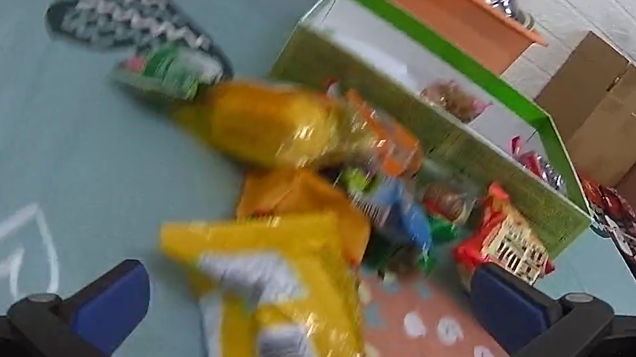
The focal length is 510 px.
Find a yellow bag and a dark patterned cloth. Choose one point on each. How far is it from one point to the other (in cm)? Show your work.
Yellow bag: pixel (285, 315), depth ~ 17.7 cm
Dark patterned cloth: pixel (121, 16), depth ~ 35.8 cm
Difference across the image ~ 21.0 cm
Depth difference = 35.8 - 17.7 = 18.1 cm
Distance = sqrt(difference across the image**2 + depth difference**2) = sqrt(21.0**2 + 18.1**2) = 27.7 cm
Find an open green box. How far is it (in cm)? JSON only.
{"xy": [442, 128], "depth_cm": 34.2}
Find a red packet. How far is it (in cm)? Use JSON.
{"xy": [503, 240], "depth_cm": 31.0}
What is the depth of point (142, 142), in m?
0.27
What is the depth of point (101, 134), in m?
0.26
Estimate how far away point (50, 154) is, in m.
0.23
